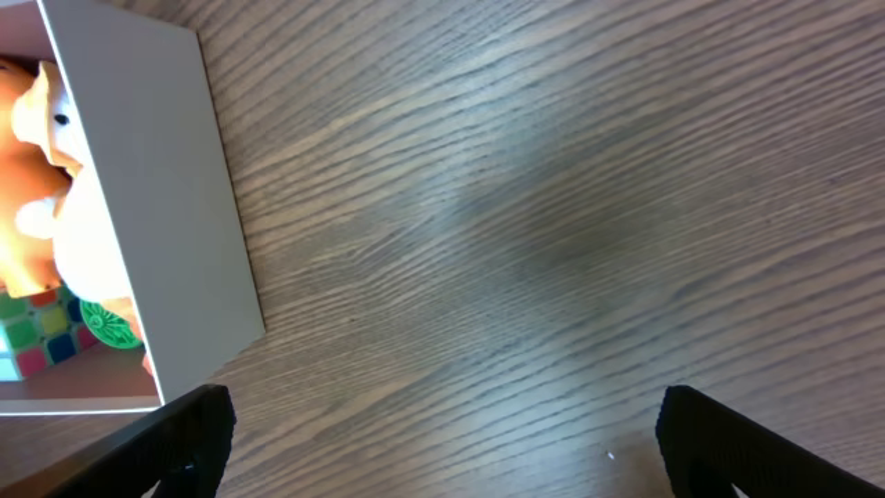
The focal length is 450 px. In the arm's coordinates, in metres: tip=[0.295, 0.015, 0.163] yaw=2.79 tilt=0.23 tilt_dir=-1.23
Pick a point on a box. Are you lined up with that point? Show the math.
Box: at (127, 56)
Where the gripper would land: (484, 233)
Offset right in the picture ≈ -0.168 m
Offset up in the picture ≈ 0.093 m
Picture right, in the arm's axes = (cos(yaw), sin(yaw)) = (cos(2.79), sin(2.79)) = (-0.939, 0.344)
Picture up, in the arm's axes = (-sin(yaw), cos(yaw)) = (-0.344, -0.939)
Move = offset right × picture right + offset up × picture up = -0.168 × (-0.939, 0.344) + 0.093 × (-0.344, -0.939) = (0.126, -0.145) m
New position = tip + move = (0.295, 0.015) + (0.126, -0.145) = (0.421, -0.130) m
Distance to move = √(0.126² + (-0.145)²) = 0.192 m
Lined up (within 0.02 m)? 0.192 ≥ 0.02, so no
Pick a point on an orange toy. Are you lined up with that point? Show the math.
Orange toy: at (32, 180)
Where the gripper would land: (484, 233)
Offset right in the picture ≈ -0.256 m
Offset up in the picture ≈ 0.031 m
Picture right, in the arm's axes = (cos(yaw), sin(yaw)) = (cos(2.79), sin(2.79)) = (-0.939, 0.344)
Picture up, in the arm's axes = (-sin(yaw), cos(yaw)) = (-0.344, -0.939)
Move = offset right × picture right + offset up × picture up = -0.256 × (-0.939, 0.344) + 0.031 × (-0.344, -0.939) = (0.230, -0.117) m
New position = tip + move = (0.295, 0.015) + (0.230, -0.117) = (0.525, -0.102) m
Distance to move = √(0.230² + (-0.117)²) = 0.258 m
Lined up (within 0.02 m)? 0.258 ≥ 0.02, so no
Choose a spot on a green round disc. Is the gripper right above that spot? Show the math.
Green round disc: at (105, 324)
Where the gripper would land: (484, 233)
Offset right in the picture ≈ -0.240 m
Offset up in the picture ≈ -0.063 m
Picture right, in the arm's axes = (cos(yaw), sin(yaw)) = (cos(2.79), sin(2.79)) = (-0.939, 0.344)
Picture up, in the arm's axes = (-sin(yaw), cos(yaw)) = (-0.344, -0.939)
Move = offset right × picture right + offset up × picture up = -0.240 × (-0.939, 0.344) + (-0.063) × (-0.344, -0.939) = (0.247, -0.023) m
New position = tip + move = (0.295, 0.015) + (0.247, -0.023) = (0.542, -0.008) m
Distance to move = √(0.247² + (-0.023)²) = 0.248 m
Lined up (within 0.02 m)? 0.248 ≥ 0.02, so no
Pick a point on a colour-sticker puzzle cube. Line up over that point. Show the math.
Colour-sticker puzzle cube: at (44, 331)
Where the gripper would land: (484, 233)
Offset right in the picture ≈ -0.278 m
Offset up in the picture ≈ -0.067 m
Picture right, in the arm's axes = (cos(yaw), sin(yaw)) = (cos(2.79), sin(2.79)) = (-0.939, 0.344)
Picture up, in the arm's axes = (-sin(yaw), cos(yaw)) = (-0.344, -0.939)
Move = offset right × picture right + offset up × picture up = -0.278 × (-0.939, 0.344) + (-0.067) × (-0.344, -0.939) = (0.284, -0.033) m
New position = tip + move = (0.295, 0.015) + (0.284, -0.033) = (0.579, -0.018) m
Distance to move = √(0.284² + (-0.033)²) = 0.286 m
Lined up before moving (within 0.02 m)? 0.286 ≥ 0.02, so no
